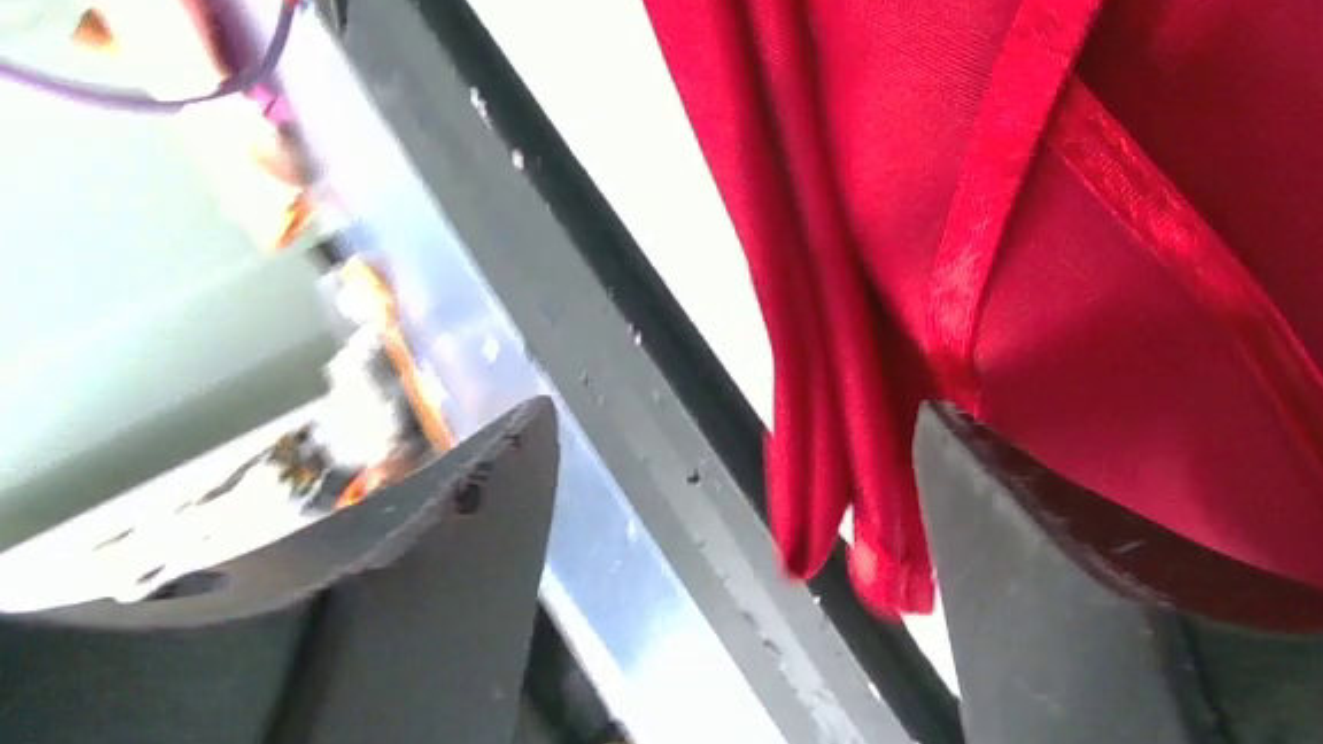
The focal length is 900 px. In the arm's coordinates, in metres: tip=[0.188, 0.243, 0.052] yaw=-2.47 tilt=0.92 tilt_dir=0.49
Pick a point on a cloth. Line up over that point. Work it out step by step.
Cloth: pixel (1064, 51)
Where the gripper would land: (874, 331)
Gap right in the picture ≈ 0.021 m
Gap up in the picture ≈ 0.060 m
Picture right, in the arm's axes = (cos(yaw), sin(yaw)) = (cos(-2.47), sin(-2.47)) = (-0.783, -0.622)
Picture up, in the arm's axes = (-sin(yaw), cos(yaw)) = (0.622, -0.783)
Move = gap right × picture right + gap up × picture up = 0.021 × (-0.783, -0.622) + 0.060 × (0.622, -0.783) = (0.021, -0.060) m
Target = tip + move = (0.188, 0.243) + (0.021, -0.060) = (0.209, 0.183) m
Length of the move = √(0.021² + (-0.060)²) = 0.064 m
Lined up before moving (within 0.02 m)? 0.064 ≥ 0.02, so no
